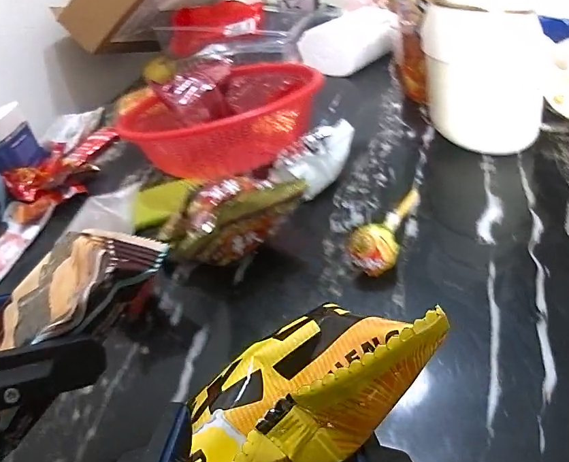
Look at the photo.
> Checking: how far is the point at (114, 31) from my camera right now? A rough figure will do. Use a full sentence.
Relative to the camera, the point at (114, 31) sits at a depth of 51cm.
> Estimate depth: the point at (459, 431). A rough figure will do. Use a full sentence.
Looking through the camera, the point at (459, 431) is about 15cm away.
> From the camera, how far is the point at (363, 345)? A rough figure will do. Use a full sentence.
The z-distance from the camera to the point at (363, 345) is 9cm.
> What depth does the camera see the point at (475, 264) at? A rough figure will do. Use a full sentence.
From where the picture was taken, the point at (475, 264) is about 22cm away.
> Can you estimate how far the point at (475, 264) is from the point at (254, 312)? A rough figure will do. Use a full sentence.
The actual distance between the point at (254, 312) and the point at (475, 264) is close to 13cm.
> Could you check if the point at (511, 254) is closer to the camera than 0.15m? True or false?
False.
